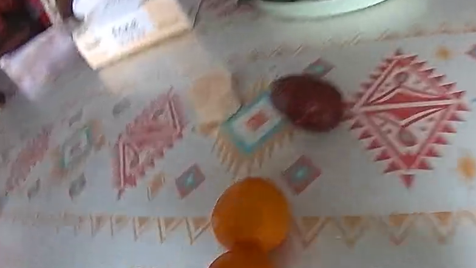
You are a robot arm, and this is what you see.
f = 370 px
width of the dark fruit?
About 3.2 centimetres
